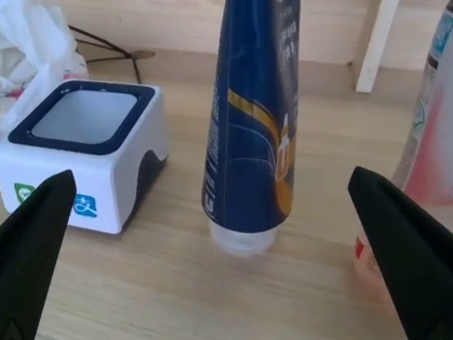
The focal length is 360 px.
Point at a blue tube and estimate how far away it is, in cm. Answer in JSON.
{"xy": [255, 119], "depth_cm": 16.2}
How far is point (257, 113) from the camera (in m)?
0.160
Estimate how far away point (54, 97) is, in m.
0.287
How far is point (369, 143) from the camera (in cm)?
33.2
